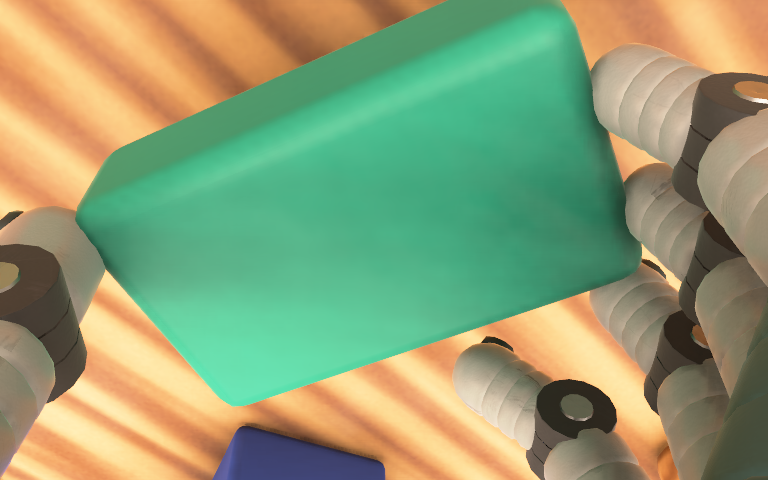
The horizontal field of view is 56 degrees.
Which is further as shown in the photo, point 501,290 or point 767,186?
point 501,290

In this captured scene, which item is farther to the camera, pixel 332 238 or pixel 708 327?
pixel 332 238

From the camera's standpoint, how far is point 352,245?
136 millimetres

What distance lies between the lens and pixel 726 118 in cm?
10.0

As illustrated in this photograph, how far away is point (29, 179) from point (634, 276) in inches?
6.48

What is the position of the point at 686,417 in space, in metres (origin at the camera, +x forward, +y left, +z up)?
(0.118, -0.050, -0.029)

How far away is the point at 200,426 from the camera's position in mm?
268

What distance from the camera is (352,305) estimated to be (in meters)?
0.14

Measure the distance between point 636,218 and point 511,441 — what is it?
165 mm

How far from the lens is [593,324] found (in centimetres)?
24.2

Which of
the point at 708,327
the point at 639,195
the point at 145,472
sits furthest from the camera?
the point at 145,472

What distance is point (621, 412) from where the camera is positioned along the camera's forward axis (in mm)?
268

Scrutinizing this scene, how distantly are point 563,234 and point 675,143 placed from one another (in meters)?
0.03

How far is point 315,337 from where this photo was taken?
0.493 feet

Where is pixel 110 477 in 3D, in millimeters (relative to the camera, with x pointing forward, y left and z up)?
(284, 108, -93)

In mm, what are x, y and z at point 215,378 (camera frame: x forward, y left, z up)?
(157, 37, -30)

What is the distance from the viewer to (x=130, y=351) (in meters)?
0.24

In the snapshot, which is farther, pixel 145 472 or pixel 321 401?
pixel 145 472

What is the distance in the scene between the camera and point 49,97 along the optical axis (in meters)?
0.19

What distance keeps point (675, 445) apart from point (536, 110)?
60 millimetres

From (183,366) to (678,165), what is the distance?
0.617ft

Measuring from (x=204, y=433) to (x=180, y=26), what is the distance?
15.5 cm

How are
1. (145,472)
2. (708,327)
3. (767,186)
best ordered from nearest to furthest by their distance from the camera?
(767,186) < (708,327) < (145,472)
